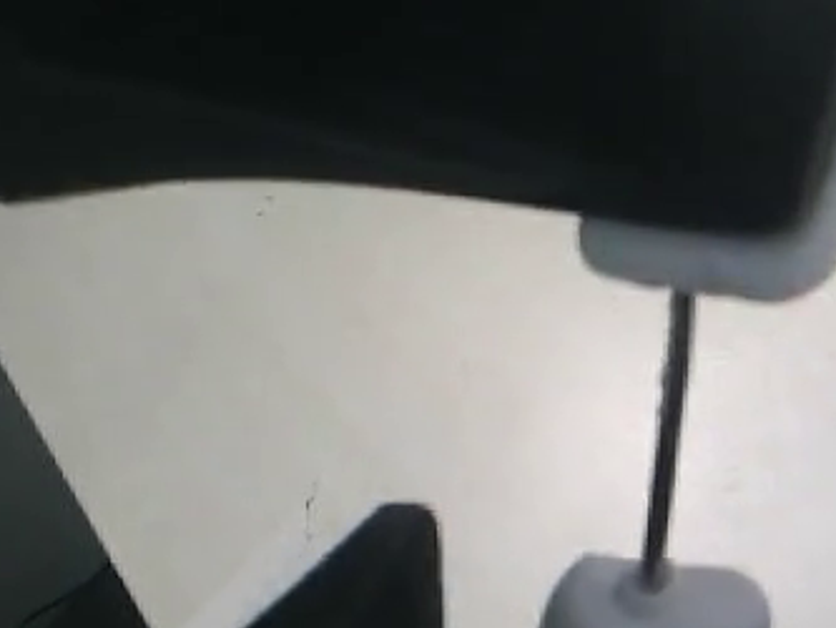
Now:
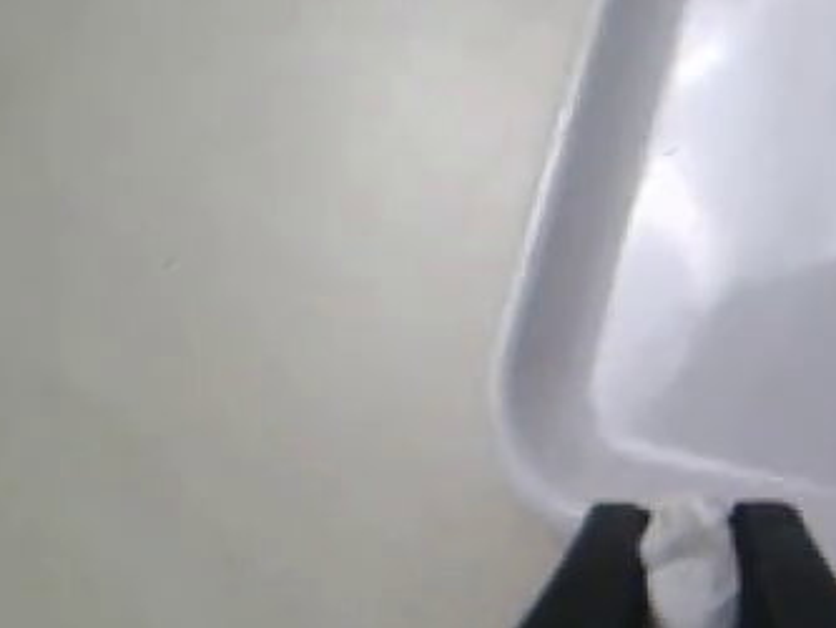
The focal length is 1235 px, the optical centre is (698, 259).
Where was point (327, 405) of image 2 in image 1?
out of view
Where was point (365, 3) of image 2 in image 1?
out of view
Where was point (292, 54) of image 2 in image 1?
[785, 408]
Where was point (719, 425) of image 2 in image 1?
out of view
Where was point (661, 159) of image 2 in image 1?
out of view
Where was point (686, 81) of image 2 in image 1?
out of view
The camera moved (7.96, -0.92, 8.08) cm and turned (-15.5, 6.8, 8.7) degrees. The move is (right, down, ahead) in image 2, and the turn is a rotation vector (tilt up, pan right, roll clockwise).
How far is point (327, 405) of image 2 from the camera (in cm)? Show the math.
In image 1: out of view, so can't triangulate
Estimated depth ≈ 27.1 cm
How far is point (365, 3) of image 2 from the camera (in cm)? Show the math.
In image 1: out of view, so can't triangulate
Estimated depth ≈ 30.0 cm
